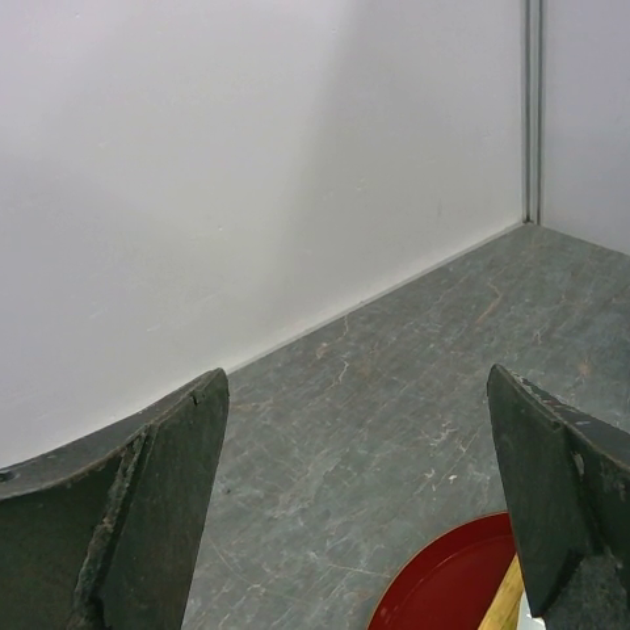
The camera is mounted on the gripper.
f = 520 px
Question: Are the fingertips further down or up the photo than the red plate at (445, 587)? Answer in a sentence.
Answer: In the photo, the fingertips appear further up.

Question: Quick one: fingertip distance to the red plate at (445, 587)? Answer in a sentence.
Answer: Distance is 37.0 cm.

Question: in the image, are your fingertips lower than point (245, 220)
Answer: Yes.

